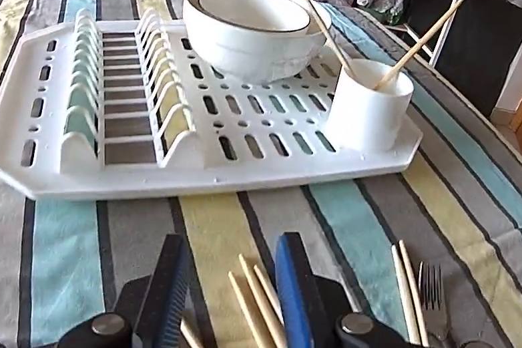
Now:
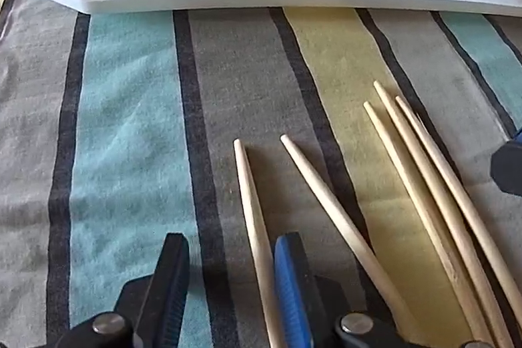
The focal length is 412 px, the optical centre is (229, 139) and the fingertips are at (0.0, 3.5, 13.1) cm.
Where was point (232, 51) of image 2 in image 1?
[137, 233]
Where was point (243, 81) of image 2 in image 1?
[144, 258]
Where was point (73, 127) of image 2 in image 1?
[29, 288]
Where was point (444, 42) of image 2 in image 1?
[306, 211]
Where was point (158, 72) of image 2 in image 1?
[85, 250]
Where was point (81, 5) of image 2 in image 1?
[27, 192]
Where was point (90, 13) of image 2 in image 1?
[35, 199]
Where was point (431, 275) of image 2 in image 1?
out of view
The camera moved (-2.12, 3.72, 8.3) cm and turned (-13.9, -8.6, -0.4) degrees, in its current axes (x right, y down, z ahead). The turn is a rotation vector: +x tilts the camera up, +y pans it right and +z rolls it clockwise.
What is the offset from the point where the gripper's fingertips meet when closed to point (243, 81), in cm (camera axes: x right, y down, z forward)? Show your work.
Same point in image 1: (144, 258)
Lens distortion: too large to triangulate
Depth ≈ 17.7 cm
Right of the camera = (x − centre x) × depth ÷ focal length = (243 − 229) × 17.7 ÷ 412 = 0.6 cm
Down from the camera = (y − centre y) × depth ÷ focal length = (81 − 139) × 17.7 ÷ 412 = -2.5 cm
Offset = (right, down, depth) − fingertips = (0.6, -2.5, 17.7) − (0.0, 3.5, 13.1) = (0.6, -6.0, 4.6) cm
Is that point where the fingertips would close? no
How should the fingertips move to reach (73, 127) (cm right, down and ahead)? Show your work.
Same point in image 1: (29, 288)
Lens distortion: too large to triangulate
Depth ≈ 15.7 cm
Right of the camera ≈ -6.2 cm
Down from the camera ≈ -0.5 cm
Offset = (right, down, depth) − fingertips = (-6.2, -0.5, 15.7) − (0.0, 3.5, 13.1) = (-6.2, -4.0, 2.6) cm
Is that point where the fingertips would close? no
